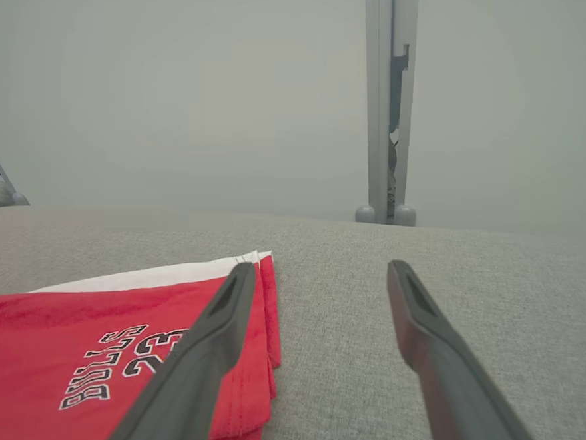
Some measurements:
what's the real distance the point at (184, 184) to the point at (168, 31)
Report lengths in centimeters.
~29.0 centimeters
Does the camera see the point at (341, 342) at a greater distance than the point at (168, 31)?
no
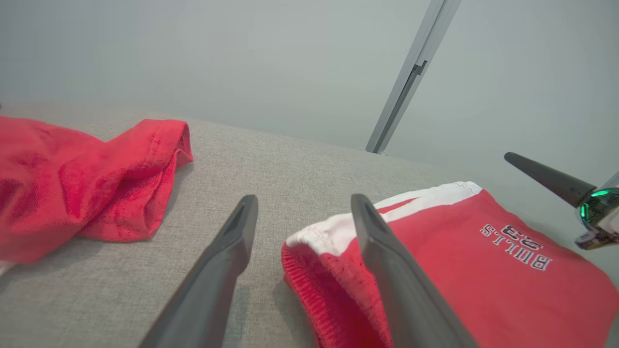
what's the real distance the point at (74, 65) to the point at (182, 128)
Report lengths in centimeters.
~56.4 centimeters
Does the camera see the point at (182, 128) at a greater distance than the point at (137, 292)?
yes
